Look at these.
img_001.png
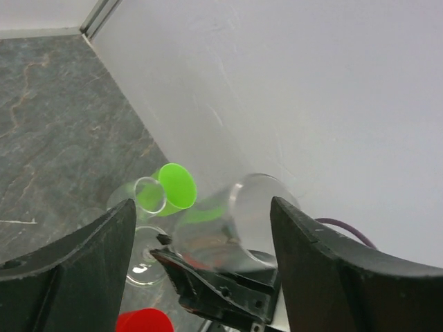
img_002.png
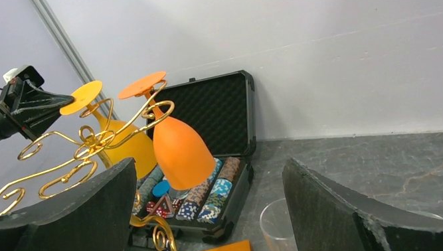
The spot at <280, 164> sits 69 centimetres from the camera.
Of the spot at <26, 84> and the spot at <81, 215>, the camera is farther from the spot at <26, 84>.
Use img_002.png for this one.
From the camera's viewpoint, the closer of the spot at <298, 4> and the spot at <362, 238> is the spot at <362, 238>.
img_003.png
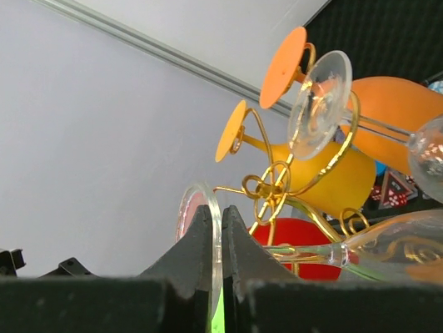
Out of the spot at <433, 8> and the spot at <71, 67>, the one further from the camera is the spot at <71, 67>.
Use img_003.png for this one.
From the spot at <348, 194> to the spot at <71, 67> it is 73 centimetres.
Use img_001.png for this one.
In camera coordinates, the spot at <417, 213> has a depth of 60 centimetres.
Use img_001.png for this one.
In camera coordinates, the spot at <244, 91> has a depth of 65 centimetres.
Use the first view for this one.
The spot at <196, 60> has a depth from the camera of 66 centimetres.
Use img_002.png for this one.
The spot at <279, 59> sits 68 centimetres from the camera.
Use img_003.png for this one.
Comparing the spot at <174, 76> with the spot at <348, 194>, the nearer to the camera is the spot at <348, 194>.
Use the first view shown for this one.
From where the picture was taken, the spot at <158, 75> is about 72 centimetres away.
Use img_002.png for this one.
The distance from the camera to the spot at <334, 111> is 70 centimetres.
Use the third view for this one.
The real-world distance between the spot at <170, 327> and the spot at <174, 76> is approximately 94 centimetres.
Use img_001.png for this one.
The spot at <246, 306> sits 28 centimetres from the camera.
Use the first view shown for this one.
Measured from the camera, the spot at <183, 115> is 74 centimetres away.
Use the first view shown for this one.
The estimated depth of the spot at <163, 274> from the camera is 61 centimetres.
